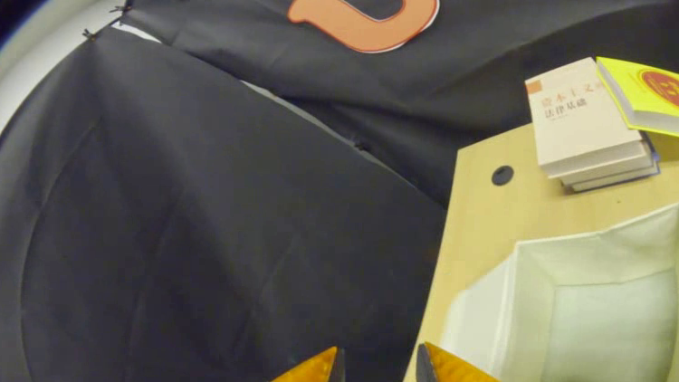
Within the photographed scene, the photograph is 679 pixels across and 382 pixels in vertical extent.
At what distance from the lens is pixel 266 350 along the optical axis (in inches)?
30.48

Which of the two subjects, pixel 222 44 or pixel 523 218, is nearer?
pixel 523 218

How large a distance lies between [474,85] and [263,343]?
1030 millimetres

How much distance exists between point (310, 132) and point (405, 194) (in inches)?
15.80

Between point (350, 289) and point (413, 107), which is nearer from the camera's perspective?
point (413, 107)

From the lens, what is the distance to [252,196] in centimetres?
85.6

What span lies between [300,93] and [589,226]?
0.837 m

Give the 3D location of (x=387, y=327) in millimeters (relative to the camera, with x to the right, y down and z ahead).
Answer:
(157, 539, 899)

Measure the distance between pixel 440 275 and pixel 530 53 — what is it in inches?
23.64

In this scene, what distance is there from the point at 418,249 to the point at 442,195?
0.243 m

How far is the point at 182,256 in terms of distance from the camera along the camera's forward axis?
0.757 meters

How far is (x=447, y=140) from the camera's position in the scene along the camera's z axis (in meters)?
0.806

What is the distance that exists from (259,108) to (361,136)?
350mm

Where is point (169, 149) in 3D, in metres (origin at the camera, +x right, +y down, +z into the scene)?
(-0.530, -0.164, 0.789)

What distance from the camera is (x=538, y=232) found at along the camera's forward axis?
40.7 cm

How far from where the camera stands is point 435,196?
40.90 inches

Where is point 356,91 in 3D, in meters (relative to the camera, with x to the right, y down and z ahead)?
(0.040, -0.321, 0.777)

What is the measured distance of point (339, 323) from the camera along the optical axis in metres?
0.859

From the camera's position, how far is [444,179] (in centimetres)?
93.8

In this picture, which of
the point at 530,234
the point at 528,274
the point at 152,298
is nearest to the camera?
the point at 528,274

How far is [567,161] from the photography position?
1.050 feet

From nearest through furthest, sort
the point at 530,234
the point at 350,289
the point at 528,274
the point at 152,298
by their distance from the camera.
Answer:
the point at 528,274 → the point at 530,234 → the point at 152,298 → the point at 350,289

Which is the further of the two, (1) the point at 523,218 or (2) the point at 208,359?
(2) the point at 208,359
